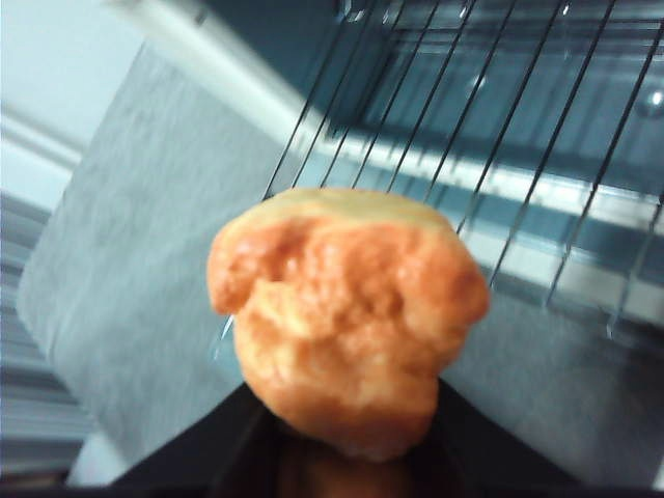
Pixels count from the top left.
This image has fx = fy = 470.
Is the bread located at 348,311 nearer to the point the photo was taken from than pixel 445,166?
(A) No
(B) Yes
B
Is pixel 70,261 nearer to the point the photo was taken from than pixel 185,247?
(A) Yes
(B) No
B
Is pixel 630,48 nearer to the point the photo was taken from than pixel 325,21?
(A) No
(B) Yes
B
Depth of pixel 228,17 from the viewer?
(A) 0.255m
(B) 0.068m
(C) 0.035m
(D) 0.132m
A
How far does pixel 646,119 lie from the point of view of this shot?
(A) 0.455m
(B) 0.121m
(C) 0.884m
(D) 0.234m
D
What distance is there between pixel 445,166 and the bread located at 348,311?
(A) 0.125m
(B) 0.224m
B
